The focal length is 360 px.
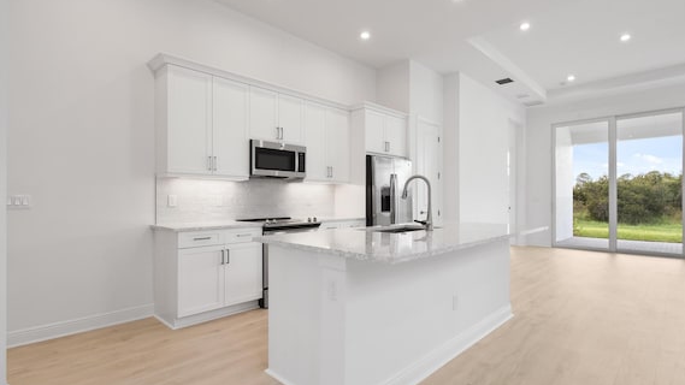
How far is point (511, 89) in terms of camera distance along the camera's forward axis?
7186 millimetres

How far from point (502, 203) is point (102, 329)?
709 cm

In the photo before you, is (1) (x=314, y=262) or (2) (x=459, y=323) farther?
(2) (x=459, y=323)

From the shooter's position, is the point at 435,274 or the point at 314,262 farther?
the point at 435,274

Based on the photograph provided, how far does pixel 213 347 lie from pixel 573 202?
831cm

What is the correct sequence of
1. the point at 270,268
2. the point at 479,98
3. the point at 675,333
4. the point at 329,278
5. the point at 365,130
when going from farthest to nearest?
the point at 479,98, the point at 365,130, the point at 675,333, the point at 270,268, the point at 329,278

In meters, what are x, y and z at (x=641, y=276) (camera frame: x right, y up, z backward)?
(4.46, -1.25, -5.26)

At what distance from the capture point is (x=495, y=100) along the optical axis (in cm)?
742

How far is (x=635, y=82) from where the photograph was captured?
681 centimetres

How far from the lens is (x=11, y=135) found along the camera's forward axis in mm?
2999

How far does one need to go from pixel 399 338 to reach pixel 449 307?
0.64m

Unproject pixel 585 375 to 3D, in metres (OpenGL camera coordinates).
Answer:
(1.59, -1.20, -2.32)

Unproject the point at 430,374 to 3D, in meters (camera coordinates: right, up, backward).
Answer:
(0.58, -1.19, -2.36)

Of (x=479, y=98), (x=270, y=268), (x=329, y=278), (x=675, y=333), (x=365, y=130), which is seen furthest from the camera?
(x=479, y=98)

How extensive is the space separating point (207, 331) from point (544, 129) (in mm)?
8457

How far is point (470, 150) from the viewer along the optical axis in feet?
21.6

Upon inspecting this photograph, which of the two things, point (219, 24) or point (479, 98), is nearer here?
point (219, 24)

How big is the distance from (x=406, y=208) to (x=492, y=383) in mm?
3426

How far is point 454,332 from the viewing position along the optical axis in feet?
8.89

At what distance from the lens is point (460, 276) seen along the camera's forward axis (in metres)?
2.79

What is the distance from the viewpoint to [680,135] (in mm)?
6892

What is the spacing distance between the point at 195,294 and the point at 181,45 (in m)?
2.58

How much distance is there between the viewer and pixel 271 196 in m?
4.70
